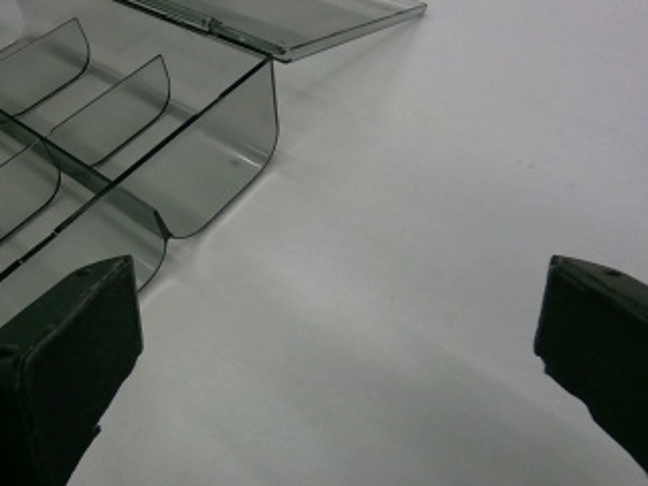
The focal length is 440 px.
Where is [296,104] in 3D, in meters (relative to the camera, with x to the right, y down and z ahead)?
(-0.012, -0.062, 0.195)

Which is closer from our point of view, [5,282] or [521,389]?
[5,282]

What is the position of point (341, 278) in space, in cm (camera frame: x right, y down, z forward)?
(0.5, 1.2, 14.5)

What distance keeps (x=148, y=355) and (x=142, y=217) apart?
4.2 centimetres

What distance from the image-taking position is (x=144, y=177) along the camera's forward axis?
119 mm

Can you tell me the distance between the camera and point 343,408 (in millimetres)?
122

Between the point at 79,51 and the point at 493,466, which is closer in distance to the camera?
the point at 493,466

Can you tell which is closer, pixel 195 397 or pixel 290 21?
pixel 195 397

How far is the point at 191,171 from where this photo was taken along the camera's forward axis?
0.137 meters

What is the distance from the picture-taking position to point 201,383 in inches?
4.98

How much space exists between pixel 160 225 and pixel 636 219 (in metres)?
0.158

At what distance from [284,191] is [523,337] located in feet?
0.308

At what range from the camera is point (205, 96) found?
0.645 feet

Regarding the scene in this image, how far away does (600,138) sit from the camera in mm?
177

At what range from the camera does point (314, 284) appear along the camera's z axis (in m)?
0.144

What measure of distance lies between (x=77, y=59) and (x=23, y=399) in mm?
220

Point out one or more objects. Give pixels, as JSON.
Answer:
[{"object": "clear box", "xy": [59, 173]}]

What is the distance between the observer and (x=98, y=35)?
231 millimetres
